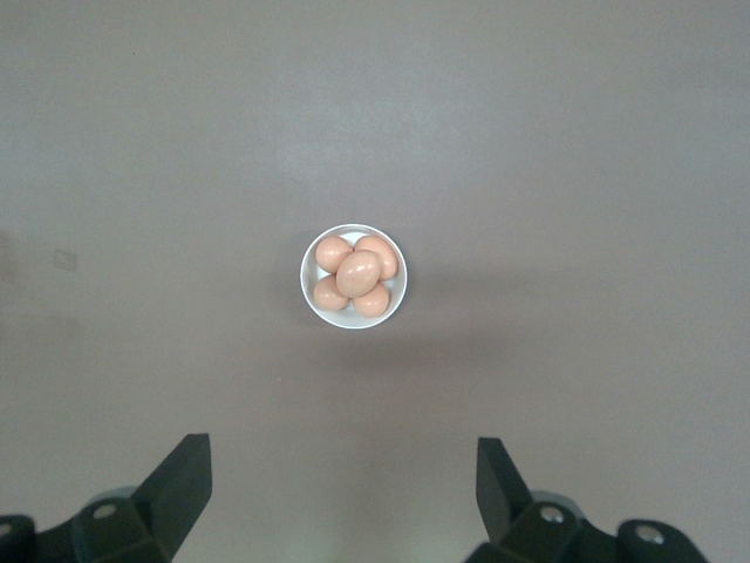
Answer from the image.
[request] Is the bowl at [347, 317] within 200 mm of the gripper fingertips along a straight line?
(a) Yes
(b) No
[reply] b
[request] Picture the gripper moving 800 mm forward the way it points: would its fingertips end up past the egg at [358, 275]?
(a) No
(b) Yes
[reply] b
